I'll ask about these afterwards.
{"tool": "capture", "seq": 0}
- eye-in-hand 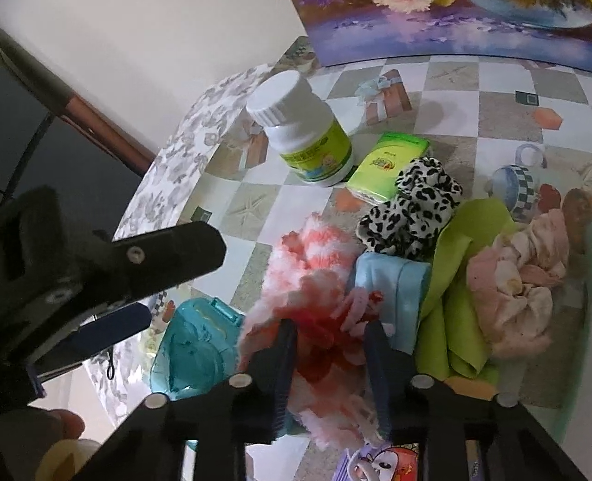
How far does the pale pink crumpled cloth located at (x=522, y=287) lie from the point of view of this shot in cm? 11.6
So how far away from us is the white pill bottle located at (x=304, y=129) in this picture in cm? 20.4
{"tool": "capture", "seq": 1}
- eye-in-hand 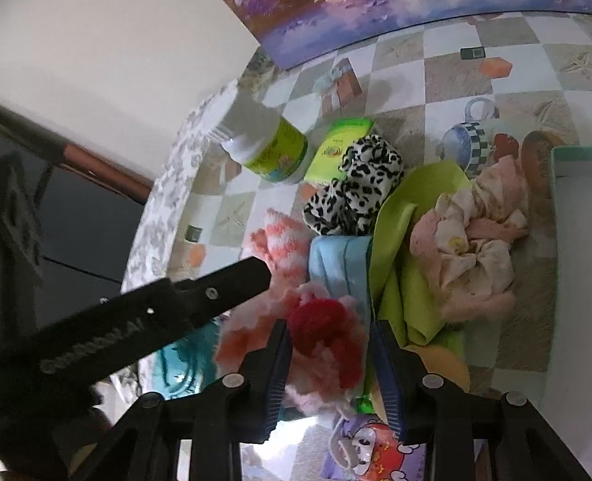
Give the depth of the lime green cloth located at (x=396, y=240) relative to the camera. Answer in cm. 14.8
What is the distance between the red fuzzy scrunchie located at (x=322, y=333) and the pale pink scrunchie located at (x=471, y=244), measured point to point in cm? 8.7
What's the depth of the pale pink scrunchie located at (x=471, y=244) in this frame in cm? 12.4
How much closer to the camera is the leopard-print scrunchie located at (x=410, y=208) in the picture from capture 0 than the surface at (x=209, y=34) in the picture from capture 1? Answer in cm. 28.7
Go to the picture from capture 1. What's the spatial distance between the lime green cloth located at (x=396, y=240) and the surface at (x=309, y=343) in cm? 7.2
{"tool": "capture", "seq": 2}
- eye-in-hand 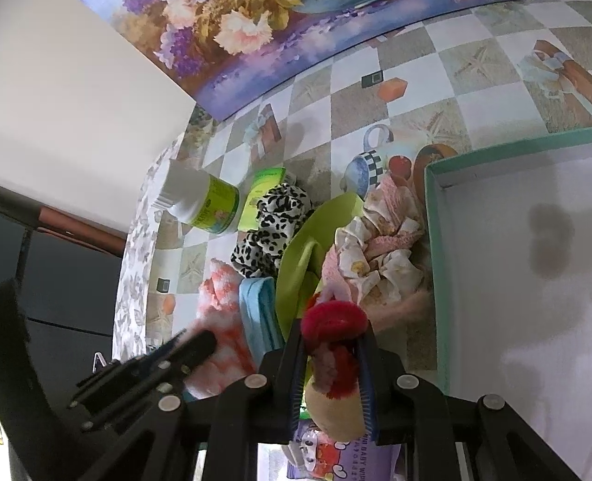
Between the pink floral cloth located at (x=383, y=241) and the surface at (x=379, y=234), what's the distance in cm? 0.7
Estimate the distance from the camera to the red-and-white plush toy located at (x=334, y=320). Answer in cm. 10.3
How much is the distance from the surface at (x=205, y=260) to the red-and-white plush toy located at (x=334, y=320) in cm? 27.4
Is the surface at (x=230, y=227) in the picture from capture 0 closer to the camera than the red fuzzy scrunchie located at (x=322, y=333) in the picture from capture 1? Nope.
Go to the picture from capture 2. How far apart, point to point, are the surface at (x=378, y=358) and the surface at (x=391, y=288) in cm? 7.1
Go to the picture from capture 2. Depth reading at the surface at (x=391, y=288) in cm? 15.0
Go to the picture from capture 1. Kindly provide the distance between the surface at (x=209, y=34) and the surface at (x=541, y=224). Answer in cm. 60.1
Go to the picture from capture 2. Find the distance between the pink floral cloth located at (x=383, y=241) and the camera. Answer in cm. 16.7
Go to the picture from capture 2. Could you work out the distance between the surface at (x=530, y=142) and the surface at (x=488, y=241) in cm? 6.7
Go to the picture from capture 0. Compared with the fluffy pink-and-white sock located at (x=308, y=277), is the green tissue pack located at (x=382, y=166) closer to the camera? Nope.
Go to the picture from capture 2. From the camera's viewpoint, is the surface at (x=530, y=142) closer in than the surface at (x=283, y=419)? Nope.
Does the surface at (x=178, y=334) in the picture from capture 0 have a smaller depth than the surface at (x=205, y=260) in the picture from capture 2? Yep.
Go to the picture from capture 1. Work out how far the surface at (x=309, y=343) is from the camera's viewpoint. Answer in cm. 12.7
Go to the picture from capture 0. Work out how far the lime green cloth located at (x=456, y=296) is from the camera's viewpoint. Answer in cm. 13.7
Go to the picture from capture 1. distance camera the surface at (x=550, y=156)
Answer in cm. 10.1
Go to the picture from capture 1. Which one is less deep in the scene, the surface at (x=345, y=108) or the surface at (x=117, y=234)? surface at (x=345, y=108)
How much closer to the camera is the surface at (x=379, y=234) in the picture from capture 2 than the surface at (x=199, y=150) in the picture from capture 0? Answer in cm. 28.3
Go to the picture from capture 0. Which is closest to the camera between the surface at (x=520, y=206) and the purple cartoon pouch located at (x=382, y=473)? purple cartoon pouch located at (x=382, y=473)
